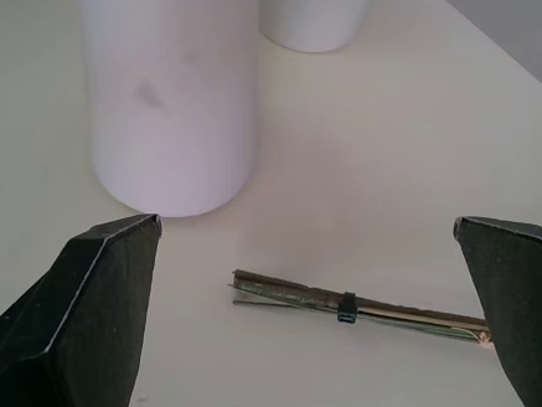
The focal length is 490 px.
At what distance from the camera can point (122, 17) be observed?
0.509 feet

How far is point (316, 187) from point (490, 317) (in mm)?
178

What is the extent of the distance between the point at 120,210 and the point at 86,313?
0.177 metres

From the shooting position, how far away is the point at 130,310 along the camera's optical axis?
0.281ft

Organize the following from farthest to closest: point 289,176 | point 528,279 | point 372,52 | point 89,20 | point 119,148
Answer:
point 372,52 > point 289,176 > point 119,148 > point 89,20 > point 528,279

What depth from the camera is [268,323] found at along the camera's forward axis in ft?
0.725

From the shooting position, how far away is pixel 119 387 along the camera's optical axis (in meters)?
0.078

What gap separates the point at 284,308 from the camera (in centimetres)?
22.6

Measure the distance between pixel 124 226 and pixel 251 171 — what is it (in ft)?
0.565

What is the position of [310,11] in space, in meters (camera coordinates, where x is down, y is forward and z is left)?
(-0.119, 0.299, -0.025)

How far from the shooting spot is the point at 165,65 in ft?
0.539

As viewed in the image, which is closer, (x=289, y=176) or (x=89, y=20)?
(x=89, y=20)

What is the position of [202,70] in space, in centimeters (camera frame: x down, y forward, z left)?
(-4.7, 17.1, 2.4)

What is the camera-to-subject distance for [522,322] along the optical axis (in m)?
0.081

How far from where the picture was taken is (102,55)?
172 millimetres

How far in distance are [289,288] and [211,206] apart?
5.4cm

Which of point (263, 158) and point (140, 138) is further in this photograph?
point (263, 158)

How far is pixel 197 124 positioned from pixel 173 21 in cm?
4.7

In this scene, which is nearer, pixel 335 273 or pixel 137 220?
pixel 137 220

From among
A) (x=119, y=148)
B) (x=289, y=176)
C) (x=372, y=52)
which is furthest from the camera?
(x=372, y=52)

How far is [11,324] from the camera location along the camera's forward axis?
62 millimetres

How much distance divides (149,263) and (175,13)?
0.089 metres

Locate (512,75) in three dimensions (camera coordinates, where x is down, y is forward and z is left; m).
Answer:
(-0.096, 0.361, -0.181)
